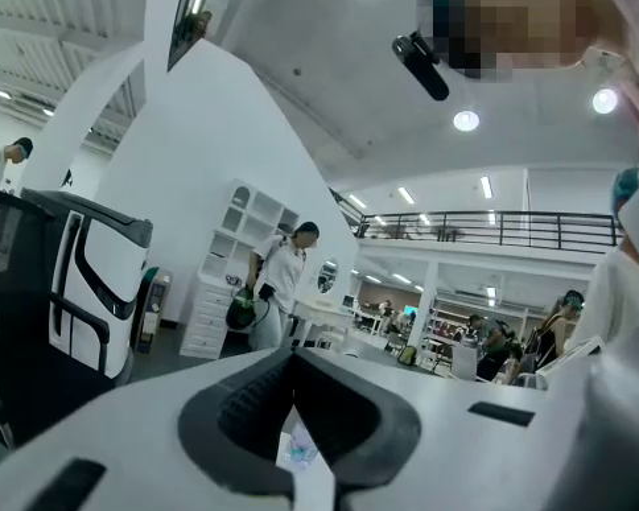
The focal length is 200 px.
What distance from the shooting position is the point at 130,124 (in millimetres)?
1925

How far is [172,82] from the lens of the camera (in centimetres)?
144.8

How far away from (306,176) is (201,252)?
6.056 feet

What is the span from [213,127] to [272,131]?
817 mm

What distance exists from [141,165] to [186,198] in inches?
23.85

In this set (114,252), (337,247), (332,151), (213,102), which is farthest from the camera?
(332,151)

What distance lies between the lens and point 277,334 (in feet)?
5.282

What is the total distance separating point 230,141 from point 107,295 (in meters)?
2.141

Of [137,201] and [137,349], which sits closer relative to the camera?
[137,349]

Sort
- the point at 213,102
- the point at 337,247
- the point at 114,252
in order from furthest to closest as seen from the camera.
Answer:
1. the point at 337,247
2. the point at 213,102
3. the point at 114,252

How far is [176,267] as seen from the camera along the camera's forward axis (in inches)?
70.80

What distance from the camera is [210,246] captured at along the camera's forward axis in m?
1.865

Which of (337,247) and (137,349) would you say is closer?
(137,349)

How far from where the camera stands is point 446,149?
4.741m

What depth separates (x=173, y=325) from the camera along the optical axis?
1.806 m

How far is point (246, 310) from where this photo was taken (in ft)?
5.098

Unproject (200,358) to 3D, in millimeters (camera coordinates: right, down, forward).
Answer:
(-1086, 984, 1535)

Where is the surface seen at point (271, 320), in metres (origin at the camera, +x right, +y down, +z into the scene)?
(-0.386, 0.537, 1.557)

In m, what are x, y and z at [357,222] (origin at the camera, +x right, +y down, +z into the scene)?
(1.217, -1.054, 6.354)

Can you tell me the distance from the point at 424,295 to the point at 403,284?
6.031 ft

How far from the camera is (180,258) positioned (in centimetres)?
181.8

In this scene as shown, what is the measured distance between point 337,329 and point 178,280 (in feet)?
7.852

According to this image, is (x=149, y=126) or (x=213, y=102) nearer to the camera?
(x=149, y=126)
